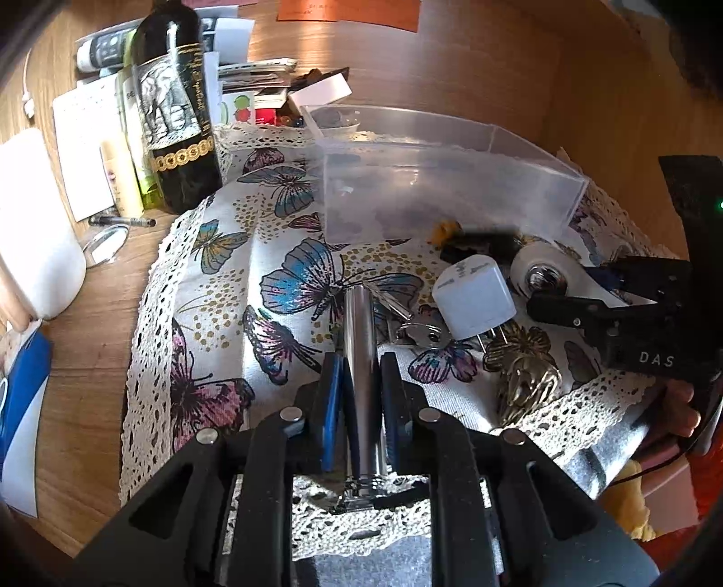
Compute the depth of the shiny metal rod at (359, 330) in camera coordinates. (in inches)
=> 4.9in.
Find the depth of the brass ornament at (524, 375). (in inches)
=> 4.0in.
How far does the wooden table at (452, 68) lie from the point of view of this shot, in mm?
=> 326mm.
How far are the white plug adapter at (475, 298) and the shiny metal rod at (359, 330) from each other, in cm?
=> 5.5cm.
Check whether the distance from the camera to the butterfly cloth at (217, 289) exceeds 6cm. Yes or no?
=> Yes.
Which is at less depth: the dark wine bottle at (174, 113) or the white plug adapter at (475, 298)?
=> The white plug adapter.
